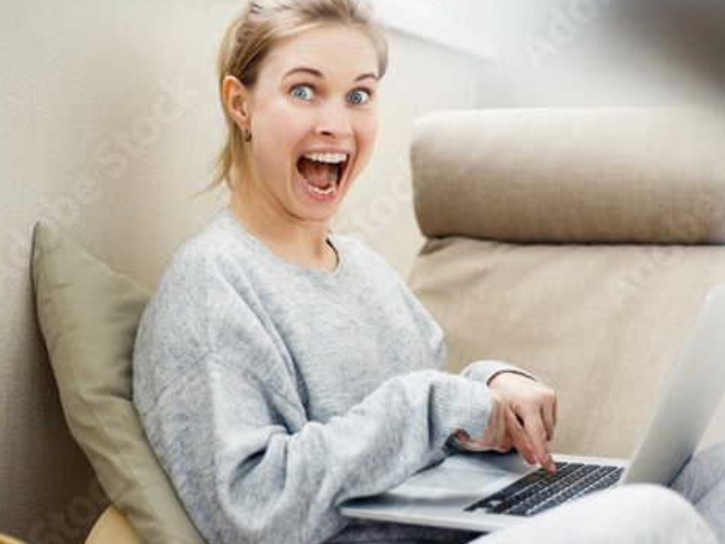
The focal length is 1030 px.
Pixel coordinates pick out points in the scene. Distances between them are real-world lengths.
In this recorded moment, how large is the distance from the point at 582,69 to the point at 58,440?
5.44 feet

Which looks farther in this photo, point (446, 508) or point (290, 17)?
point (290, 17)

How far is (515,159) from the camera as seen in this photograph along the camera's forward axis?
173 centimetres

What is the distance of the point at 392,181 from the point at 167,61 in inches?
30.8

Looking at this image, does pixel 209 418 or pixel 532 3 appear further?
pixel 532 3

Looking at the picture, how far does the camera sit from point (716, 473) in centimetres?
121

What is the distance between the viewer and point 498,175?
174 cm

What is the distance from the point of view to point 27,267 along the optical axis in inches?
47.8

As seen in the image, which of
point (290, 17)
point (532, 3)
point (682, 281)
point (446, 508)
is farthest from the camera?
point (532, 3)

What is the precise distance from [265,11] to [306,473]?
1.96 feet

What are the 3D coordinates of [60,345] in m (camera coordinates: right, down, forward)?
(-0.35, 0.08, 1.18)

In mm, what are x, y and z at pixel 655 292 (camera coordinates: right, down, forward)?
(466, 32, 1640)

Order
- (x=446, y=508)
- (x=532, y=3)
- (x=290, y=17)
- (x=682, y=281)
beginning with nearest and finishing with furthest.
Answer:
(x=446, y=508), (x=290, y=17), (x=682, y=281), (x=532, y=3)

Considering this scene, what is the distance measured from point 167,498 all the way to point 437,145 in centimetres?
91

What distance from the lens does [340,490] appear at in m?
1.03

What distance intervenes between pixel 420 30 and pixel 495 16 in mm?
429

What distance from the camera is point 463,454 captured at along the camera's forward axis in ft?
4.44

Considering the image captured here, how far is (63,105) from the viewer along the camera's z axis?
1241 millimetres

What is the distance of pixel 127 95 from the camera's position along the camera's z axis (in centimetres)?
135

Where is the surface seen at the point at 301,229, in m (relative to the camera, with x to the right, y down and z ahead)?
(-0.08, -0.05, 1.34)

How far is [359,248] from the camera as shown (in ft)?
4.88

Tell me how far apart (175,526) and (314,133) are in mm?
507

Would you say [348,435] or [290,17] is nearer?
[348,435]
